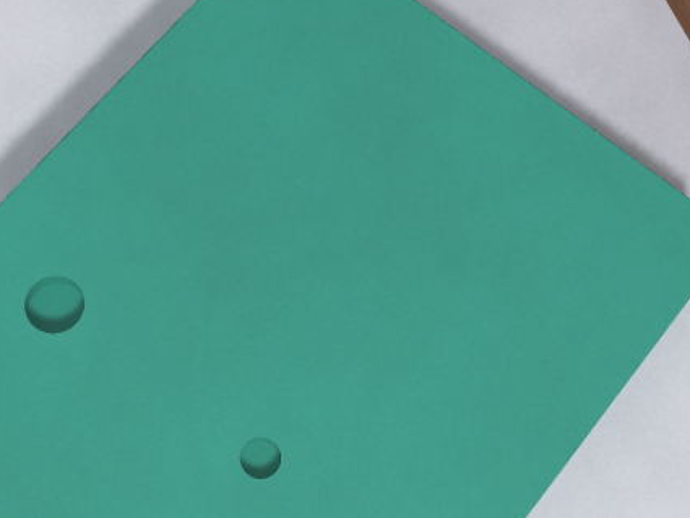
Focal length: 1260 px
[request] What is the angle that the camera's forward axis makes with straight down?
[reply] Approximately 19°.
